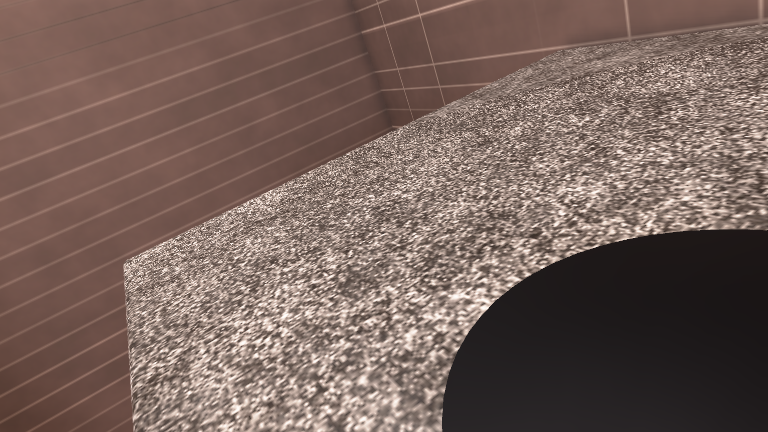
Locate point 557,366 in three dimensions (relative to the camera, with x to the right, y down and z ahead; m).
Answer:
(0.087, 0.075, 0.234)

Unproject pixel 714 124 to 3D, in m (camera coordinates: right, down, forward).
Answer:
(0.326, -0.090, 0.461)

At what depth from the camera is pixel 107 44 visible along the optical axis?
137.3 cm

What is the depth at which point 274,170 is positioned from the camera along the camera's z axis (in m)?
1.694

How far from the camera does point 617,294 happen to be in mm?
265

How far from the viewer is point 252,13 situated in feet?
5.092

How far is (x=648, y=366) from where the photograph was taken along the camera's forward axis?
0.212m

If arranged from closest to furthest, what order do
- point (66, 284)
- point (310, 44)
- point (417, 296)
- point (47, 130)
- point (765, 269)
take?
point (765, 269), point (417, 296), point (47, 130), point (66, 284), point (310, 44)

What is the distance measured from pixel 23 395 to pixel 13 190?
64.2 centimetres

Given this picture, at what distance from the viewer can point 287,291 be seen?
439 mm

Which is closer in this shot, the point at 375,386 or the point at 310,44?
the point at 375,386

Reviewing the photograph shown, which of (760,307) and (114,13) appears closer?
(760,307)

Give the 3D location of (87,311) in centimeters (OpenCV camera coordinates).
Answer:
(-94.5, 30.4, 148.7)

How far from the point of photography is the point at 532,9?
107.3cm

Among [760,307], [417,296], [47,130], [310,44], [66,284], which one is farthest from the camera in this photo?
[310,44]

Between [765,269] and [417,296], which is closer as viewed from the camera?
[765,269]

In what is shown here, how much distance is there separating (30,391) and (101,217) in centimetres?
58.5

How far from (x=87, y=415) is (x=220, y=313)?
4.901ft

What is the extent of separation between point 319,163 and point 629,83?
1261 millimetres

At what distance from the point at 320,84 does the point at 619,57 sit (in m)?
1.130

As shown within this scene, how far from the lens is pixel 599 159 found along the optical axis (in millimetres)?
474

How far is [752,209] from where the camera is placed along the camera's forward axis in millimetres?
325

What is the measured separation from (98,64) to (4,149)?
0.348 m
